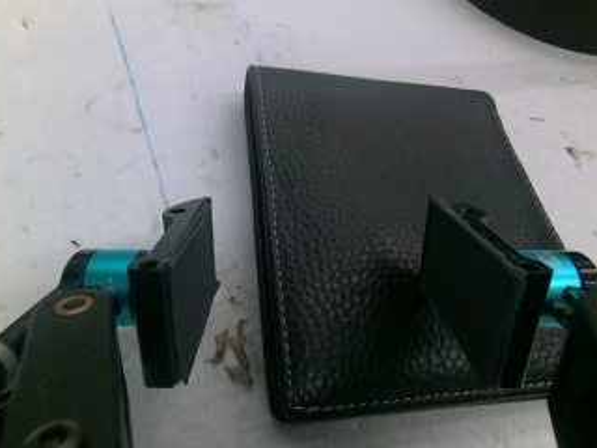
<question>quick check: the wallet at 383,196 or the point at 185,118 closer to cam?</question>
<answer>Should be the wallet at 383,196.</answer>
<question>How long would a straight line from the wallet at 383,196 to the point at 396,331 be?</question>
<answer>Best guess: 3.8 centimeters.</answer>
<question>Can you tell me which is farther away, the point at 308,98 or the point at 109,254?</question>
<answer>The point at 308,98 is farther.</answer>
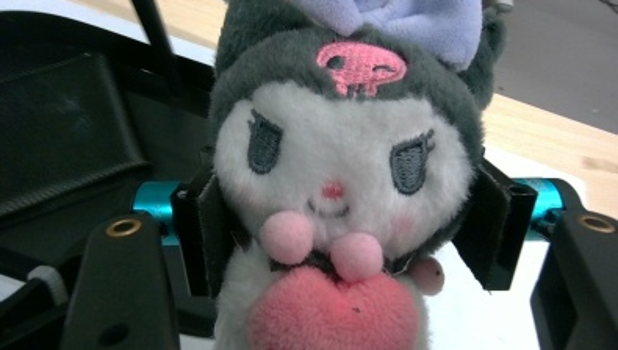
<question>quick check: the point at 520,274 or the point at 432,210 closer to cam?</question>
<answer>Should be the point at 432,210.</answer>
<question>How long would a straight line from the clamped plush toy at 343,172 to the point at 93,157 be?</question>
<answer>Best guess: 18.7 centimeters.</answer>
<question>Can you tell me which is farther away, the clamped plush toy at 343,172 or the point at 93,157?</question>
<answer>The point at 93,157 is farther.</answer>
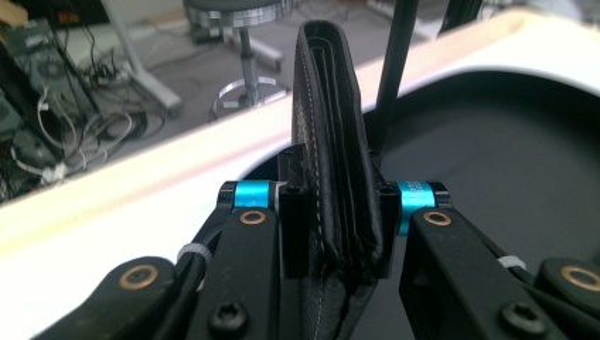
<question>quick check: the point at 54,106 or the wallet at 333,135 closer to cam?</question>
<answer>Should be the wallet at 333,135.</answer>
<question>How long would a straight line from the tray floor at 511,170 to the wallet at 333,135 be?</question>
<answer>Best guess: 18.6 centimeters.</answer>
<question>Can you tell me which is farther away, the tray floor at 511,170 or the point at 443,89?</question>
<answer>The point at 443,89 is farther.</answer>
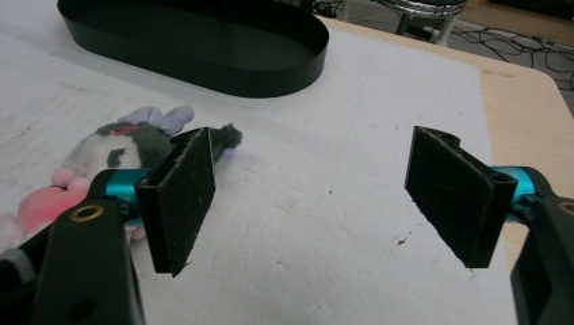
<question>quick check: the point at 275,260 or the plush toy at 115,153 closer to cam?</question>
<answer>Should be the plush toy at 115,153.</answer>
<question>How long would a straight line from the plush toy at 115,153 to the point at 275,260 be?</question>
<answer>Best guess: 10.5 centimeters.</answer>
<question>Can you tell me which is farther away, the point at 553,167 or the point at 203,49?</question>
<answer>The point at 203,49 is farther.</answer>
